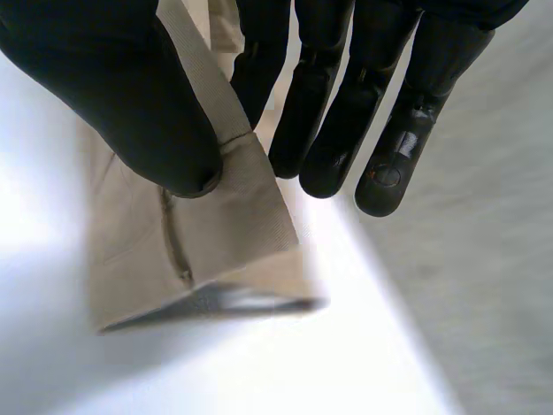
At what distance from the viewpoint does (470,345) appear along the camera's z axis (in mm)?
544

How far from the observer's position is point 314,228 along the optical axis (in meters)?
0.51

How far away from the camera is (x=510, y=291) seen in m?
0.52

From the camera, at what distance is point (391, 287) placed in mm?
614

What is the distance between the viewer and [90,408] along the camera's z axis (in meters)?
0.18

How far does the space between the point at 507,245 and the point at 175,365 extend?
1.664ft

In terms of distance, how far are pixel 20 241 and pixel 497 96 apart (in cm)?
62.5

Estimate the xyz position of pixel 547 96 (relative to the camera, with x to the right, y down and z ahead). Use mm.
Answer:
(390, -160, 503)

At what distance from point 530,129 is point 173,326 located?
1.825 feet

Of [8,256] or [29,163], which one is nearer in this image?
[8,256]

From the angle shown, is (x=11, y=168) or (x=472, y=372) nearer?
(x=11, y=168)

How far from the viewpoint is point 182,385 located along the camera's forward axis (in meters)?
0.23

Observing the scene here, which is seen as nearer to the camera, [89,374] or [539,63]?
[89,374]

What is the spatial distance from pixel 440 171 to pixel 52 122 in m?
0.54

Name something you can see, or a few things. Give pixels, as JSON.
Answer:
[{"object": "cloth", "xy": [212, 218]}]

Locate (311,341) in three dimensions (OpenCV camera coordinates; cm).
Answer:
(3.5, 13.7, 35.8)

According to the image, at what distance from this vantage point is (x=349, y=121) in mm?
127

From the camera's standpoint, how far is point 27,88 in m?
0.26
